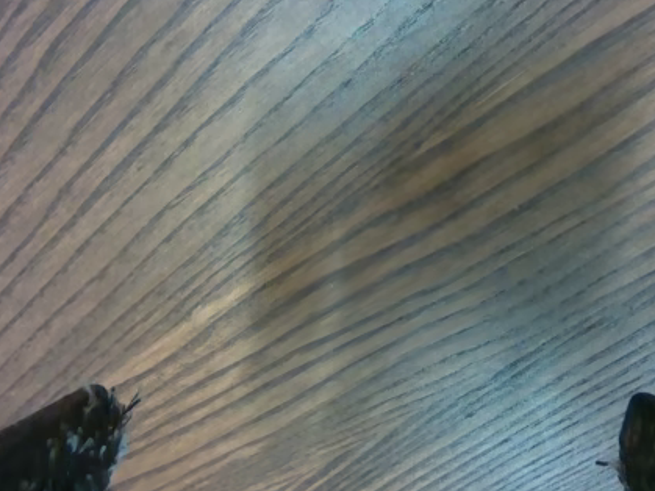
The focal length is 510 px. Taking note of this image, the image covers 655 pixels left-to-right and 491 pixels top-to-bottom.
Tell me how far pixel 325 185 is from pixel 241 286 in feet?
0.151

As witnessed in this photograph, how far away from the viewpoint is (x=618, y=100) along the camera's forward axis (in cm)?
13.0

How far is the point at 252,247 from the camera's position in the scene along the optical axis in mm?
168

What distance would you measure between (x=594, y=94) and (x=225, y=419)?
0.537ft

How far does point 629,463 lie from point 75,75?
18.0 centimetres

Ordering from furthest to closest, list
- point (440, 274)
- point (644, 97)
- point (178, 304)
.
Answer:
point (178, 304) > point (440, 274) > point (644, 97)

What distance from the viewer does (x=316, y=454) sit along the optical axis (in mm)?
188

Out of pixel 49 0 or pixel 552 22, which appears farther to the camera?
pixel 49 0

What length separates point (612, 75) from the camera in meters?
0.128

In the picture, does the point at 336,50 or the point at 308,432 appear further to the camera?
the point at 308,432

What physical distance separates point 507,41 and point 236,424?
158 mm

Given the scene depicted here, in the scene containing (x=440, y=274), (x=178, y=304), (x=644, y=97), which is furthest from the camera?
(x=178, y=304)

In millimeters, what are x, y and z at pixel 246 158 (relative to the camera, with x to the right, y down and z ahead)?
(-25, -27, 160)

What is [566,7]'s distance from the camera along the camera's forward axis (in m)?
0.126

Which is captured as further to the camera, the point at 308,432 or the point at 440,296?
the point at 308,432

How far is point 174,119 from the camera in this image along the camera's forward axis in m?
0.161

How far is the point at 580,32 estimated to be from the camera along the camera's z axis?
0.127 metres

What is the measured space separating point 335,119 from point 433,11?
0.041 metres

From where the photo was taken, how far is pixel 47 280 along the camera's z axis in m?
0.190

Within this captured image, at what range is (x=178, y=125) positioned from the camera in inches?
6.36

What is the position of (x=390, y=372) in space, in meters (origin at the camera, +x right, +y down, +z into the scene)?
(0.021, 0.043, 0.171)

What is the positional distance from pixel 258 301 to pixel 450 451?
0.085 metres

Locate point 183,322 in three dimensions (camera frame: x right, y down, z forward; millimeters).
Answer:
(-49, 27, 183)
